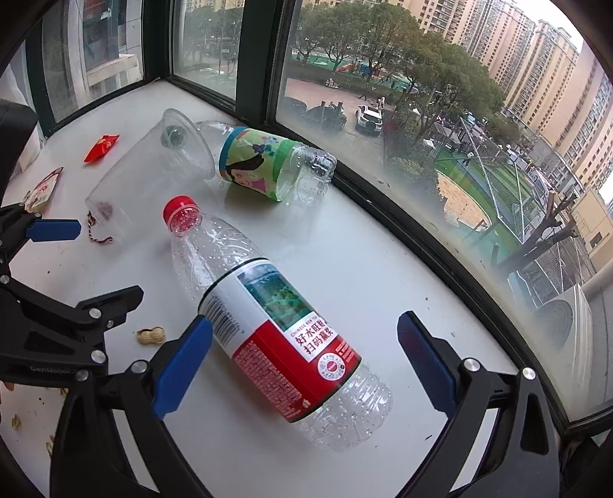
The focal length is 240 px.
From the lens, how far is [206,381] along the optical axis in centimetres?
14.7

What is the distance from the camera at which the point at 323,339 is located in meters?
0.123

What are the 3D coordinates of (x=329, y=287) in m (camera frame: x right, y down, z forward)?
(0.021, 0.035, 0.211)

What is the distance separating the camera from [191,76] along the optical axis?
422 mm

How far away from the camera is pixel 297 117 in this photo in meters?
0.296

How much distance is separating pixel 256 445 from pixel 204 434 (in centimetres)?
4.0

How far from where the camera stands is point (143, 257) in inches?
7.50

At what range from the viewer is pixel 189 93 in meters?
0.414

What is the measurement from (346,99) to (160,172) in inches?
8.53

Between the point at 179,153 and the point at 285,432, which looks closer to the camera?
the point at 285,432

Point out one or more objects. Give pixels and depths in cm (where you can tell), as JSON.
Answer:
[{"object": "white windowsill", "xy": [344, 244], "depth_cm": 24.0}, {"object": "red-capped clear bottle", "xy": [267, 311]}]

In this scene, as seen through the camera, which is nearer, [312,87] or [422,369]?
[422,369]

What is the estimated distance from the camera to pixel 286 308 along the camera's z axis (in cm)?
12.9

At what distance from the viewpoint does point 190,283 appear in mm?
146

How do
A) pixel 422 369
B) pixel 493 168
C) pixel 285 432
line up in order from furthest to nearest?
pixel 493 168
pixel 285 432
pixel 422 369

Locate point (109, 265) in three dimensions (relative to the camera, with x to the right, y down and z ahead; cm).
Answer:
(-19.9, 1.6, 17.6)

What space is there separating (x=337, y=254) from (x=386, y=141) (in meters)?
0.139

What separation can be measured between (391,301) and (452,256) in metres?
0.103
